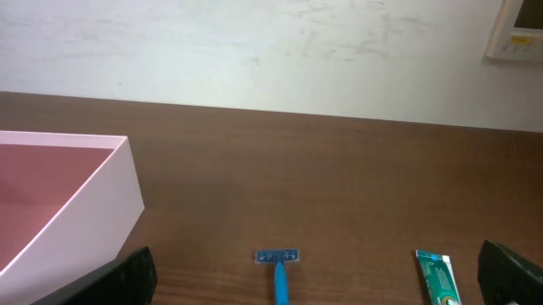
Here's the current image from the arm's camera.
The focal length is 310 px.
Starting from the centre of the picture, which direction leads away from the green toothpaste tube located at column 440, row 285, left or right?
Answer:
left
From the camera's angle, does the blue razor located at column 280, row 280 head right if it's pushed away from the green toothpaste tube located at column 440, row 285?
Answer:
no
